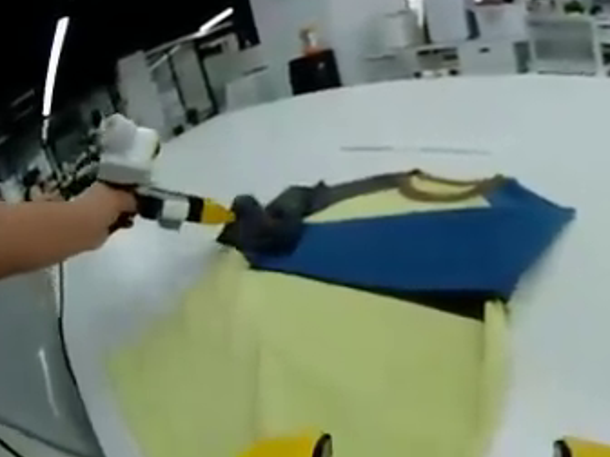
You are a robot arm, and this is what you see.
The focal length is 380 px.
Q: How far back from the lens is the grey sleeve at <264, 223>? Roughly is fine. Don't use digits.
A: forty-four centimetres
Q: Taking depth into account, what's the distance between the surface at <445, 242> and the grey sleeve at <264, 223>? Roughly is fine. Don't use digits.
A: twenty-one centimetres
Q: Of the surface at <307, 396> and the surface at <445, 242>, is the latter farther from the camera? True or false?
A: true
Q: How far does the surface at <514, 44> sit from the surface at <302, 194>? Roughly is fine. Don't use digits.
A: two hundred seventeen centimetres
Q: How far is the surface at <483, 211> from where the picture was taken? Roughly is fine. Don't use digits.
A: thirty-four centimetres
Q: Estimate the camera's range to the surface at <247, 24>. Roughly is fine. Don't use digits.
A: three hundred seventy-four centimetres
